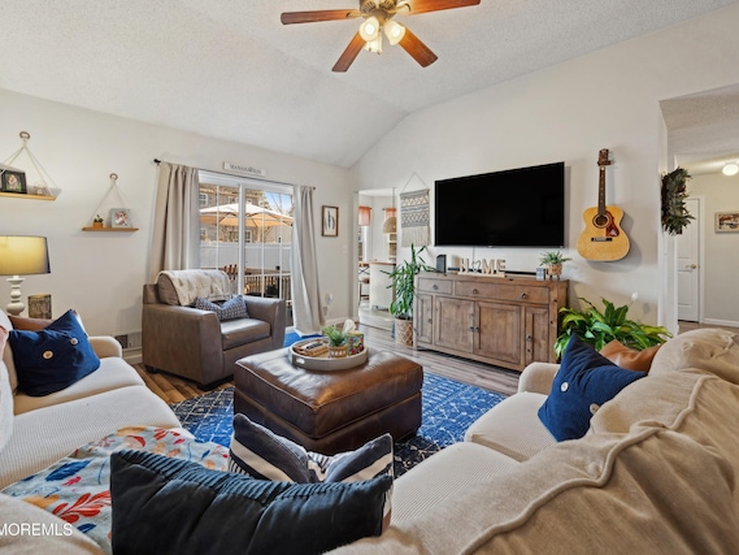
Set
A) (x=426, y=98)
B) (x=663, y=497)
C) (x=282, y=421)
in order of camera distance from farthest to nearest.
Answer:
(x=426, y=98)
(x=282, y=421)
(x=663, y=497)

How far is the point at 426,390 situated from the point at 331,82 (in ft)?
10.8

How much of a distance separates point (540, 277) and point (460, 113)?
214cm

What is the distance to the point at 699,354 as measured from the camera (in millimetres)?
1028

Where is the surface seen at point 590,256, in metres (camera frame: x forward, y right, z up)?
(3.30, 2.00, 0.19)

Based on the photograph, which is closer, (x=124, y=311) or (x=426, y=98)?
(x=124, y=311)

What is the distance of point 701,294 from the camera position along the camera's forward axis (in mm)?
5464

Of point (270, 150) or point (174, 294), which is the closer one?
point (174, 294)

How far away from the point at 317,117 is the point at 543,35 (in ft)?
7.97

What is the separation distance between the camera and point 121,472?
0.54 meters

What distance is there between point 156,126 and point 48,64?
95 centimetres

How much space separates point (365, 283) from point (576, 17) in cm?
567

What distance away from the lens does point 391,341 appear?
4.62 m

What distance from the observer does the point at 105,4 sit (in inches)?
96.8

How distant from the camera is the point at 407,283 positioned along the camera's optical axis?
4.49 meters

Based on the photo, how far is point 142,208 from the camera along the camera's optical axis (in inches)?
139

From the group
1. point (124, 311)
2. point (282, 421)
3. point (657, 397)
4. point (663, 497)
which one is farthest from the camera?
point (124, 311)

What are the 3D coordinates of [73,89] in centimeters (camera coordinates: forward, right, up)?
(297, -254, 161)

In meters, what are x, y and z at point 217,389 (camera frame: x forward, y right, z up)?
(2.88, -1.25, -0.92)

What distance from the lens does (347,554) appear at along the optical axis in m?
0.38

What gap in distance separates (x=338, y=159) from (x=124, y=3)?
9.99 ft

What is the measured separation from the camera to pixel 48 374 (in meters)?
1.72

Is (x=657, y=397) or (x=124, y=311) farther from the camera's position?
(x=124, y=311)
